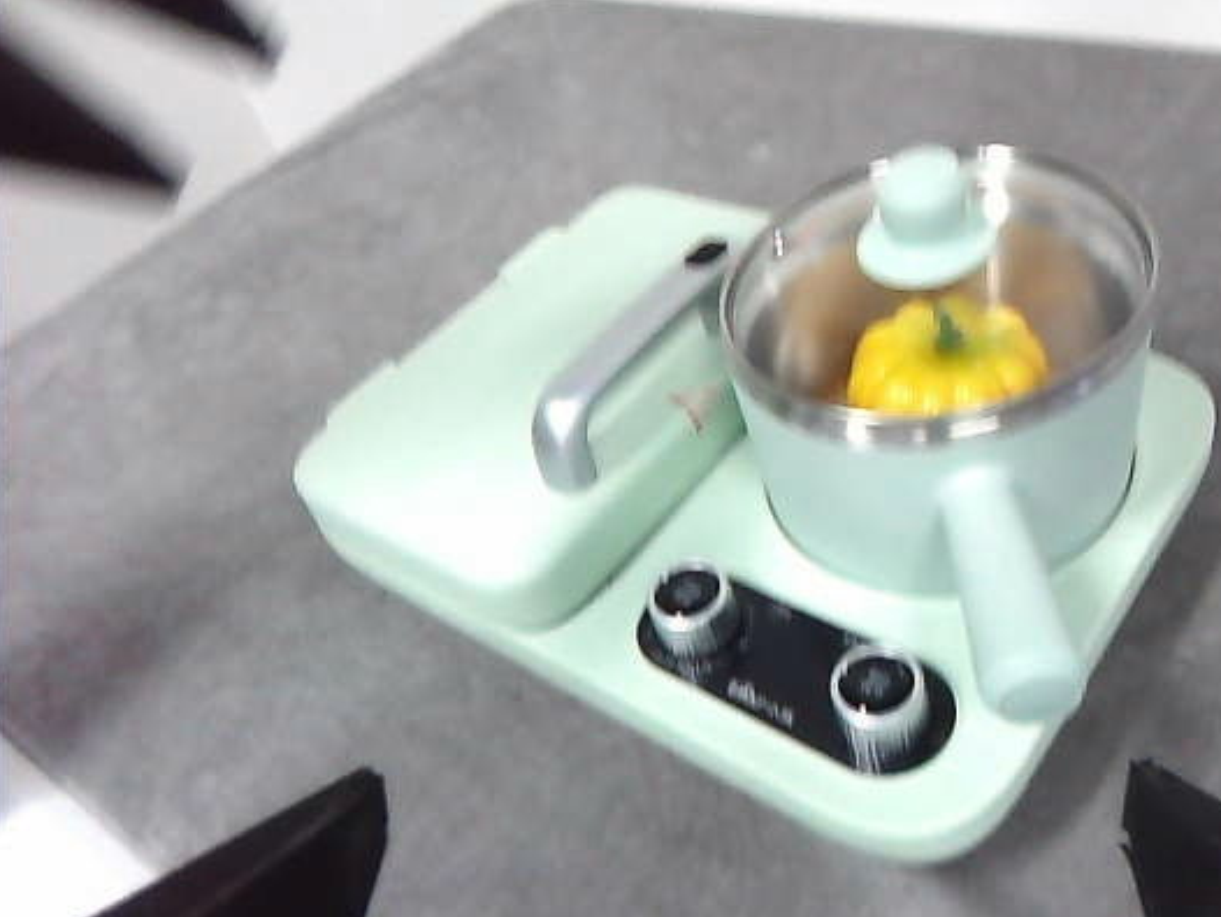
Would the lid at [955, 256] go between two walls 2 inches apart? nope
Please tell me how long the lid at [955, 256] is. around 6.1 inches
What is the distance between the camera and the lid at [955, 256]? around 14.0 inches
